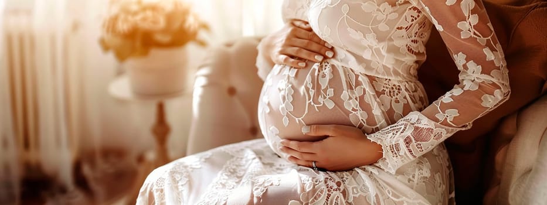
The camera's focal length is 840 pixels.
Of the pair the spot at <99, 174> and the white vase at <158, 72>, the one farther out is the spot at <99, 174>.
Comparing how far the spot at <386, 21> and the spot at <241, 22> are from the camera, the nearer is the spot at <386, 21>.
From where the picture was taken, the spot at <243, 46> is about 2.19 m away.
As the crow flies, the white vase at <158, 72> to the spot at <241, 22> is 0.37 m.
The actual distance between the spot at <243, 46> and the spot at <99, 174> is close to 1.22 m.
